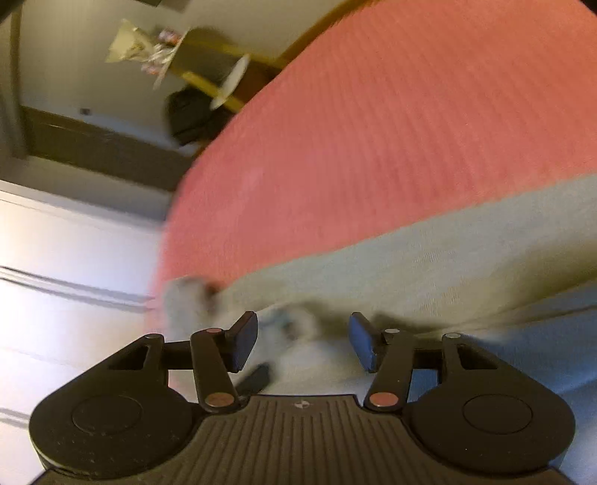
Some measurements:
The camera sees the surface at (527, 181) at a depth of 10.5 cm.
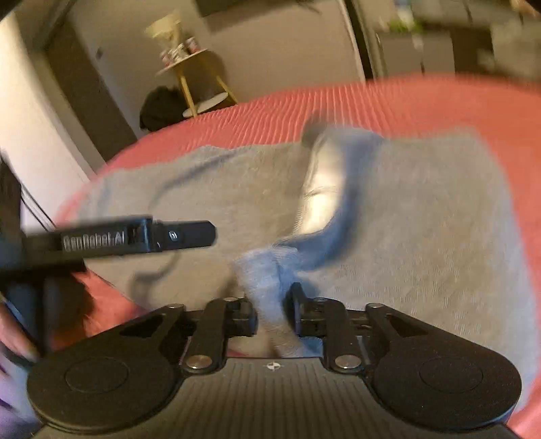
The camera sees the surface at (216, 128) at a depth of 49.7 cm.
